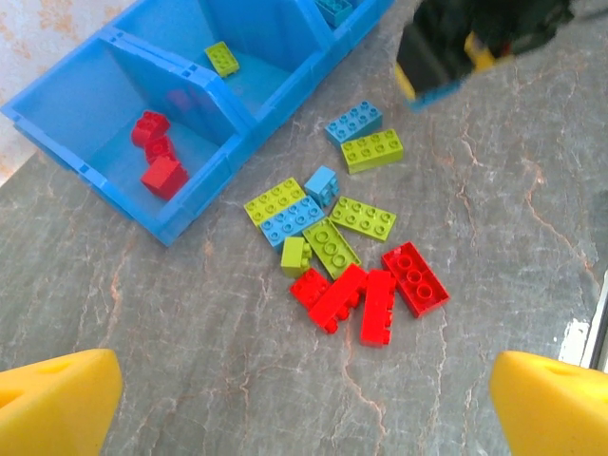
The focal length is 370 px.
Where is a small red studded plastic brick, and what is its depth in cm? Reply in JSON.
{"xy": [421, 289], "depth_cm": 33.7}
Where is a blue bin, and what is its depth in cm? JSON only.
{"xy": [144, 62], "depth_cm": 42.1}
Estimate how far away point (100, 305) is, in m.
0.41
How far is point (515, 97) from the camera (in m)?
0.44
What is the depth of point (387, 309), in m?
0.32
